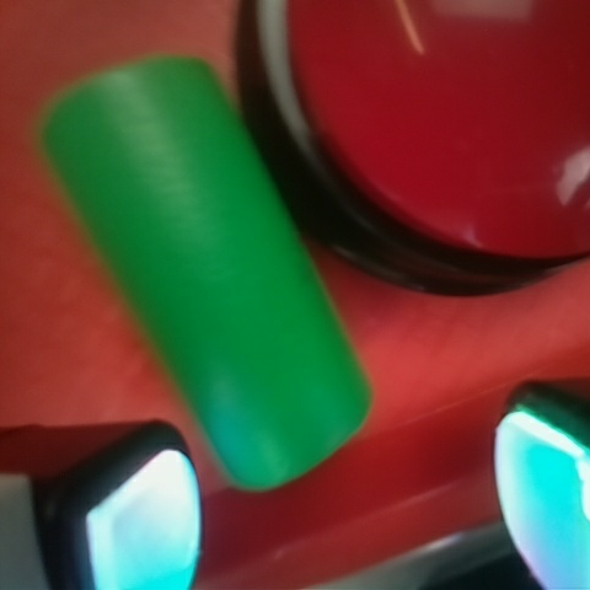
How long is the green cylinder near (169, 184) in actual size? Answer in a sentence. From one end to the other, the green cylinder near (169, 184) is roughly 5.9 centimeters.
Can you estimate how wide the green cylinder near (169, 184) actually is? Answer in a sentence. The green cylinder near (169, 184) is approximately 2.7 centimeters in width.
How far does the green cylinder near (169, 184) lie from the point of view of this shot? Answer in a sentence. The picture puts the green cylinder near (169, 184) at a depth of 5.2 centimeters.
